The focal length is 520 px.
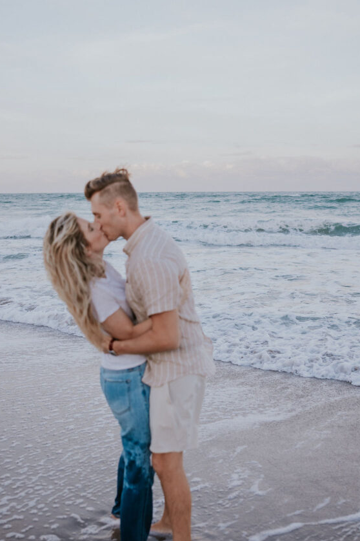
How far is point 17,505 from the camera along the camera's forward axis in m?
3.20

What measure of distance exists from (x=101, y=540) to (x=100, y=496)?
0.47m

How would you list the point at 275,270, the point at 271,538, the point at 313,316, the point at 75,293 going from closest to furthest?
the point at 75,293, the point at 271,538, the point at 313,316, the point at 275,270

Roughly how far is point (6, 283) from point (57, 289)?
9.23 m

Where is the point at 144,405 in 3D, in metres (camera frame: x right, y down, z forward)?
(-0.17, 0.64, 2.45)

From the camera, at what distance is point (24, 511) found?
315 cm

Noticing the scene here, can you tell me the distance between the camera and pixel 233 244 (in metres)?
21.1

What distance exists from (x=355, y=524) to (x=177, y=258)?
6.62ft

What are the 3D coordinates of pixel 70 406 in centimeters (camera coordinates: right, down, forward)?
(-101, 125, 476)

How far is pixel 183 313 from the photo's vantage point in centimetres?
246

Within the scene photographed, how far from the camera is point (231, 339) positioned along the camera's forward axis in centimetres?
683

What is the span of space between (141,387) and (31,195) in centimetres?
6581

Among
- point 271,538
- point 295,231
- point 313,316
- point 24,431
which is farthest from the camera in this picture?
point 295,231

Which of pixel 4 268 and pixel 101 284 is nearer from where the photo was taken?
pixel 101 284

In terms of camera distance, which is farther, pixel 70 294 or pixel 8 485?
pixel 8 485

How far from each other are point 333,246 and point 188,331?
62.5 ft

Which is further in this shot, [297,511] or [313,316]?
[313,316]

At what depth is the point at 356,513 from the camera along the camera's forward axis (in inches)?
127

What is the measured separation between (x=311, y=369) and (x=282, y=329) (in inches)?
58.4

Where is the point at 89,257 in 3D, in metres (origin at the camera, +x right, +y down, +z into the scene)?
(-0.42, -0.06, 2.39)

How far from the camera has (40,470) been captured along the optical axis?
3.65 metres

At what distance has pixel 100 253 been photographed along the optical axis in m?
2.51

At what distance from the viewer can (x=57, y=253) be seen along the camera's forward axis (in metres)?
2.34
